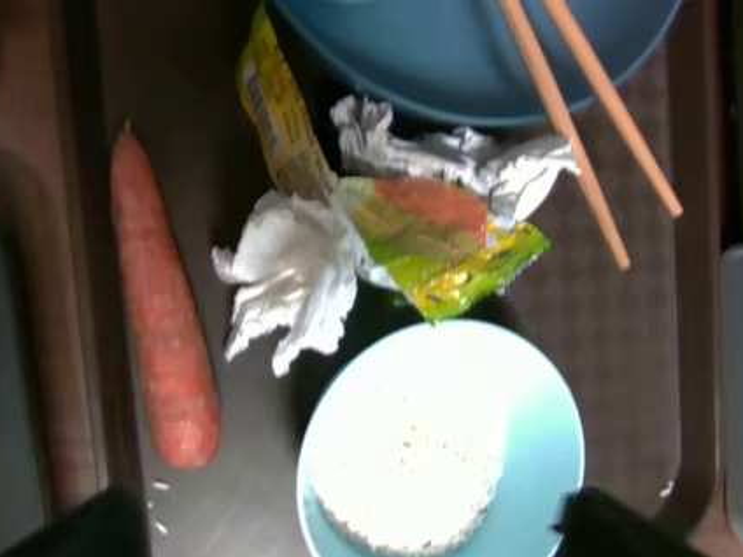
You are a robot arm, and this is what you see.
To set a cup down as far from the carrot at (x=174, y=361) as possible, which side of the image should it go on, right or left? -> right
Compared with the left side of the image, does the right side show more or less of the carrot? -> less
